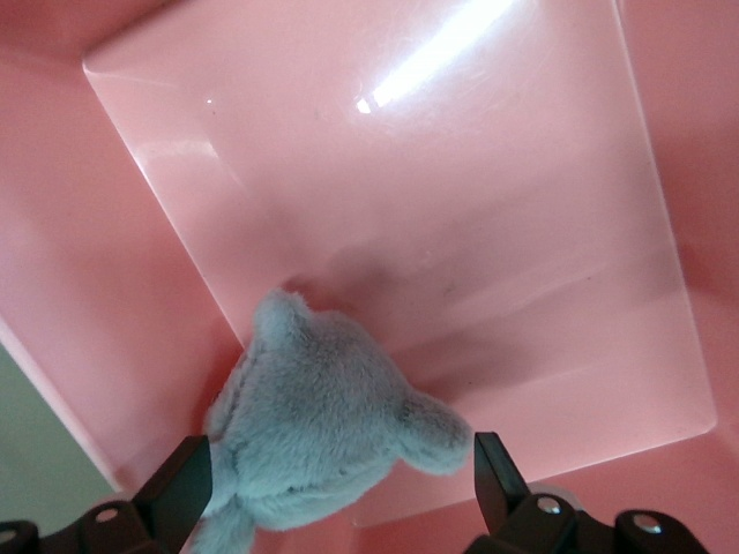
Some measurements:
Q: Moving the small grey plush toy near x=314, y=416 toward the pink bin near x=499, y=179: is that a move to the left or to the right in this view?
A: right
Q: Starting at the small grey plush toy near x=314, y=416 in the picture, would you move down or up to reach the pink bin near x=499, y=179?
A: up
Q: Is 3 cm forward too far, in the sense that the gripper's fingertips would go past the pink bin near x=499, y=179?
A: no
